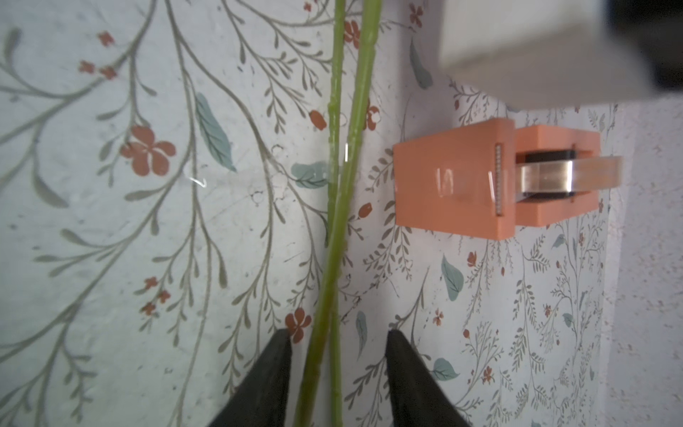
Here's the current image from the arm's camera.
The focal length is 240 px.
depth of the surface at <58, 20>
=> 0.071 m
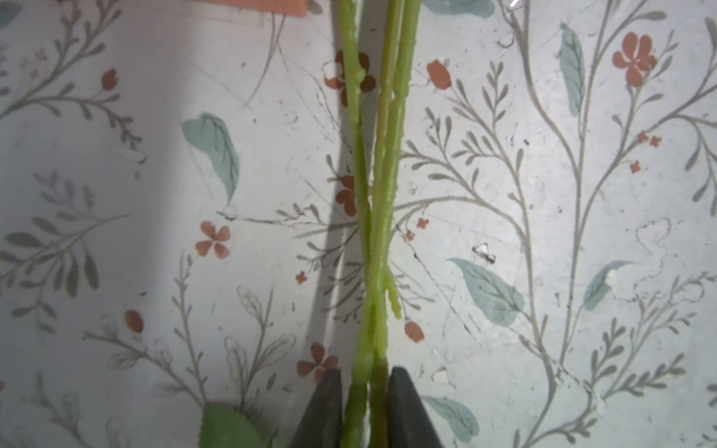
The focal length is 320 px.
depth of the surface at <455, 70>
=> 0.099 m
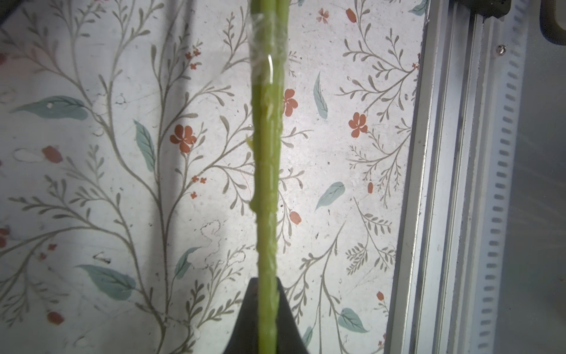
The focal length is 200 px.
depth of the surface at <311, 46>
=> 0.145 m
